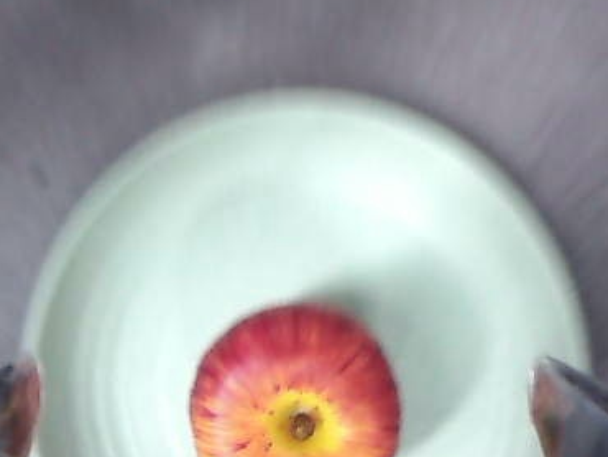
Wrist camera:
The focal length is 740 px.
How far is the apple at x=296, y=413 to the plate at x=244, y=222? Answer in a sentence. The segment joining the apple at x=296, y=413 and the plate at x=244, y=222 has a length of 9.1 centimetres.
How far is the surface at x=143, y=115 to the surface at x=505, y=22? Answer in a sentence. The segment joining the surface at x=143, y=115 and the surface at x=505, y=22 has a length of 15.0 centimetres.
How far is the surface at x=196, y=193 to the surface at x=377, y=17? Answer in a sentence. The segment joining the surface at x=196, y=193 and the surface at x=377, y=17 has a length of 10.3 centimetres.
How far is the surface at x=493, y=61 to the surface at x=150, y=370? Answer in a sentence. The segment joining the surface at x=493, y=61 and the surface at x=150, y=370 has a length of 18.1 centimetres.
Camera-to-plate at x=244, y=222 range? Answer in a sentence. From the lens, the plate at x=244, y=222 is about 28.5 centimetres away.
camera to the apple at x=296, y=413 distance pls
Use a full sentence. The distance between the camera and the apple at x=296, y=413 comes out to 21.8 centimetres.
